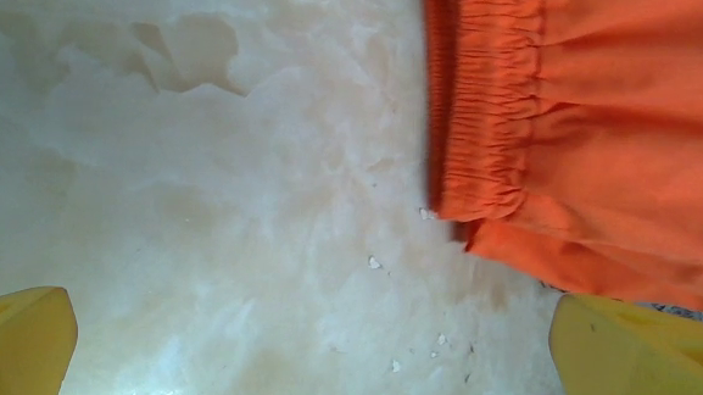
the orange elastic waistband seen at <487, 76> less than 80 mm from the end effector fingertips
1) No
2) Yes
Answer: 1
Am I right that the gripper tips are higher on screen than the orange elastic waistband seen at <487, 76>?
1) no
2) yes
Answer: 1
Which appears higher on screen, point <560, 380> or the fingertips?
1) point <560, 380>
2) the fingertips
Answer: 2
